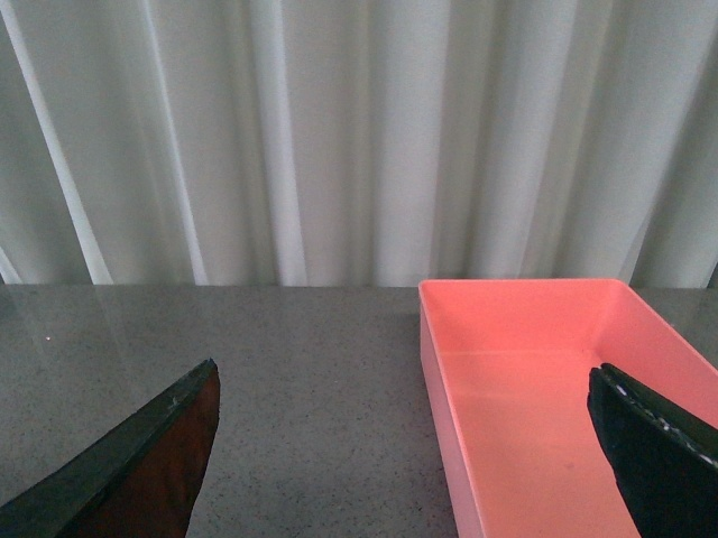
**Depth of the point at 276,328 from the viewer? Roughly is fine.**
Its depth is about 25 inches.

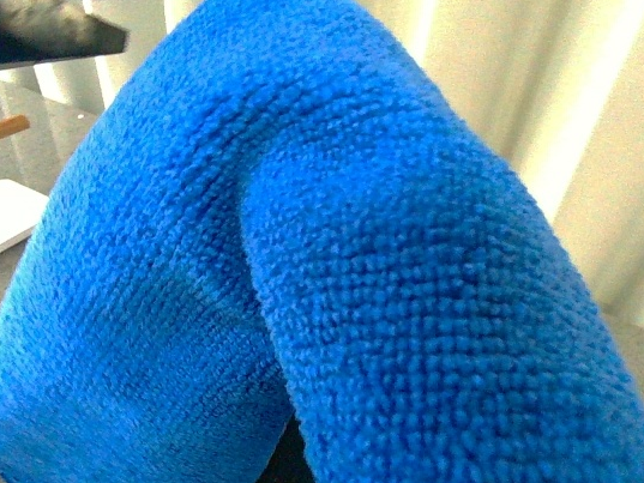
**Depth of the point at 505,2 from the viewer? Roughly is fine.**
Its depth is about 17 inches.

